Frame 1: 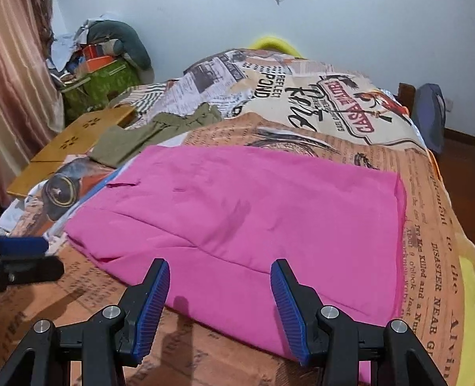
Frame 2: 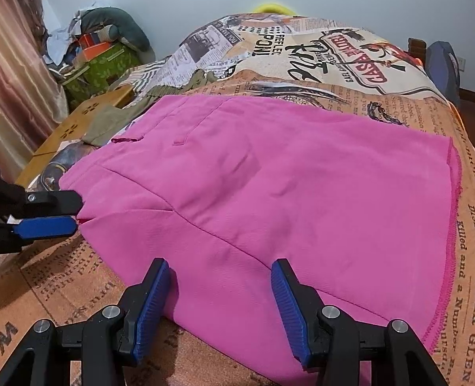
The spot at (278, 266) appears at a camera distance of 10.2 centimetres.
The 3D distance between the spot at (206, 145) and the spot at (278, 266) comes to 10.9 centimetres.
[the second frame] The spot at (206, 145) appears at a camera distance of 17.7 centimetres.
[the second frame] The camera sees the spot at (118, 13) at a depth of 116.1 centimetres.
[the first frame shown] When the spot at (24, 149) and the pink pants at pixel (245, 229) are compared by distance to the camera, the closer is the pink pants at pixel (245, 229).
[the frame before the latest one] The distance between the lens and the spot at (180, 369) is 10.3 centimetres.
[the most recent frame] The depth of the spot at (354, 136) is 17.2 centimetres.
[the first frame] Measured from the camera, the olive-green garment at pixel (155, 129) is 54.5 centimetres away.
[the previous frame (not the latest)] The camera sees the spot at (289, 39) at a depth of 124.8 centimetres.
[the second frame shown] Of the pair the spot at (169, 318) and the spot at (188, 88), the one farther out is the spot at (188, 88).
